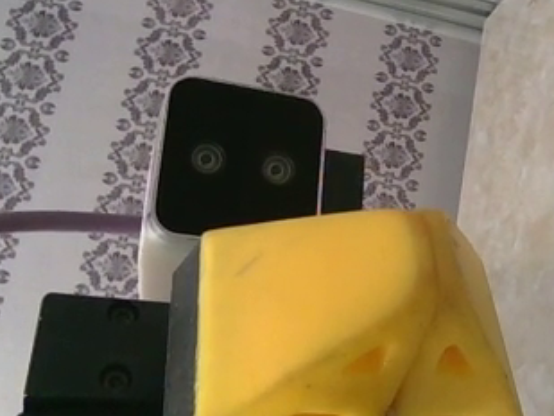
Question: Estimate depth: point 264,160.
Answer: 7.3 inches

Question: How far would I have to move to get from point 122,246 to point 112,237 in a straight line?
Answer: 0.6 inches

Question: how far away is point 112,237 from the camera in this shot
Answer: 30.2 inches

